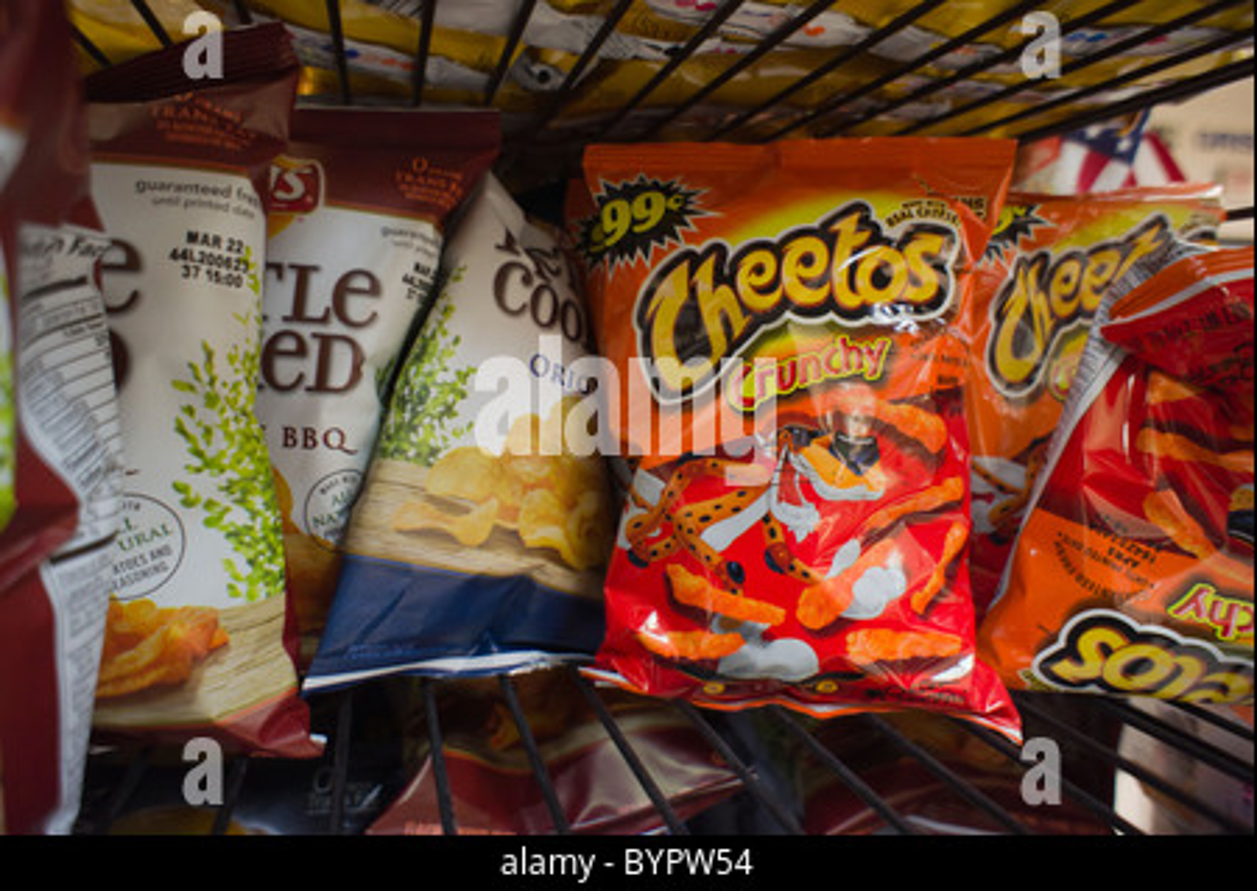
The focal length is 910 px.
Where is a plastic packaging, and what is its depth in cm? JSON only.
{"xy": [347, 305], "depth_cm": 32.5}
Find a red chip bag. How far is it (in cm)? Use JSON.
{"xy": [791, 420], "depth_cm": 32.8}
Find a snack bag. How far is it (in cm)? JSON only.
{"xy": [194, 400], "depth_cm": 27.7}
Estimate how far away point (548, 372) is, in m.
0.34
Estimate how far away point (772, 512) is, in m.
0.32
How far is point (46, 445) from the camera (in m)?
0.22
